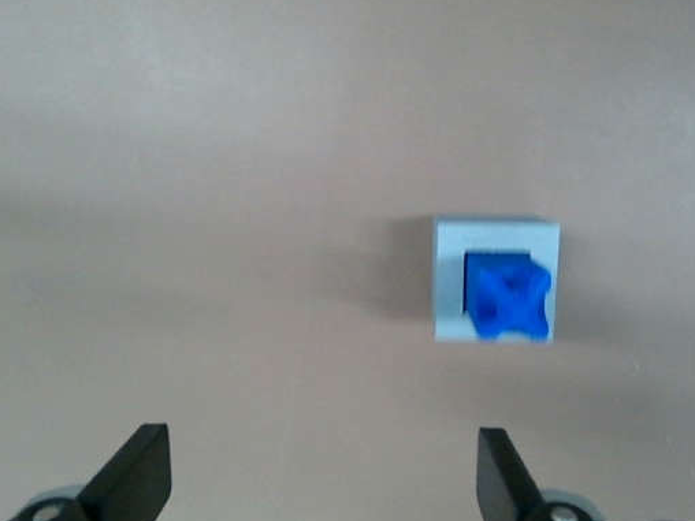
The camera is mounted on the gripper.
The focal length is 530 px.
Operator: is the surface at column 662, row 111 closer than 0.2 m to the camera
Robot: No
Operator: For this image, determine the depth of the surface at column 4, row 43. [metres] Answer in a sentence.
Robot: The estimated depth of the surface at column 4, row 43 from the camera is 0.478 m.
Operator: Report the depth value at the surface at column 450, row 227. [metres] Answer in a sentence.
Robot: The surface at column 450, row 227 lies at roughly 0.394 m from the camera.
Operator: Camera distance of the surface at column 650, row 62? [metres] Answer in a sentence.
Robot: The camera sees the surface at column 650, row 62 at a depth of 0.431 m.
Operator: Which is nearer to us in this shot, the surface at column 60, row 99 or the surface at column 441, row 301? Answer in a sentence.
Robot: Weighing the surface at column 60, row 99 against the surface at column 441, row 301 for camera distance, the nearer is the surface at column 441, row 301.
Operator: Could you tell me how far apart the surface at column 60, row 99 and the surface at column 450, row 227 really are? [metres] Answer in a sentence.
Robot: The surface at column 450, row 227 lies at a distance from the surface at column 60, row 99 of about 0.372 m.
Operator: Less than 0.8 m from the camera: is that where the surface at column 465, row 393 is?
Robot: Yes
